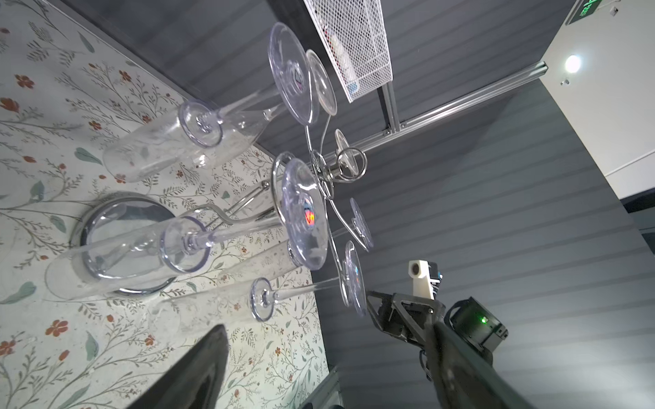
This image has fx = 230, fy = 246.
Query: Depth of pixel [475, 78] from the viewer, in centimetres?
Result: In this image, the depth of pixel [475, 78] is roughly 75.9 centimetres.
Query: Depth of pixel [581, 192] from the viewer, in centimetres?
Result: In this image, the depth of pixel [581, 192] is roughly 66.3 centimetres.
Query: Depth of pixel [309, 175] from the viewer, in centimetres?
Result: In this image, the depth of pixel [309, 175] is roughly 16.9 centimetres.
Query: Depth of pixel [113, 168] from the viewer, in centimetres?
Result: In this image, the depth of pixel [113, 168] is roughly 35.0 centimetres.
Query: Depth of pixel [335, 301] from the viewer, in centimetres?
Result: In this image, the depth of pixel [335, 301] is roughly 87.0 centimetres.
